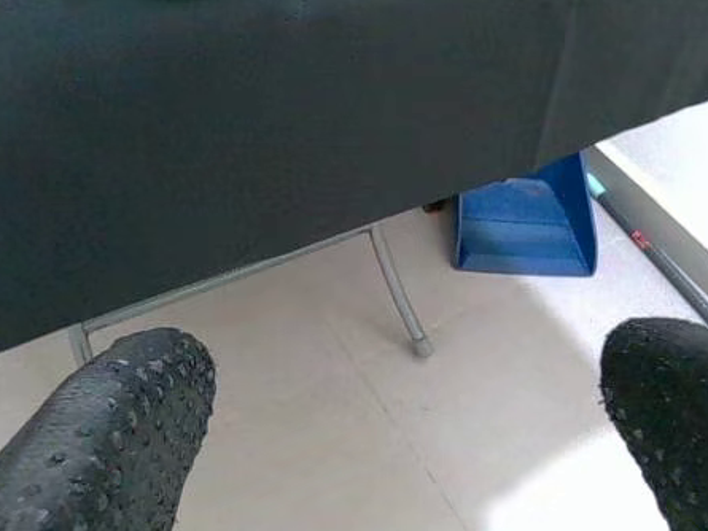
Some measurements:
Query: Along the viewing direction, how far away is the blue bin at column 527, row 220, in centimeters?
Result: ~101.2 cm
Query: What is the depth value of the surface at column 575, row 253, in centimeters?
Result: ~98.9 cm
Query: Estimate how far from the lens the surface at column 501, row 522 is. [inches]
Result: ~32.3 in
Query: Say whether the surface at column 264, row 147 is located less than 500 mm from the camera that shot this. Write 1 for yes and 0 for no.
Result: 1
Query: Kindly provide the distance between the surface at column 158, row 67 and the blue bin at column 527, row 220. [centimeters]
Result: ~85.6 cm
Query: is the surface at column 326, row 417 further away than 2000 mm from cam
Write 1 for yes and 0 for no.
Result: 0
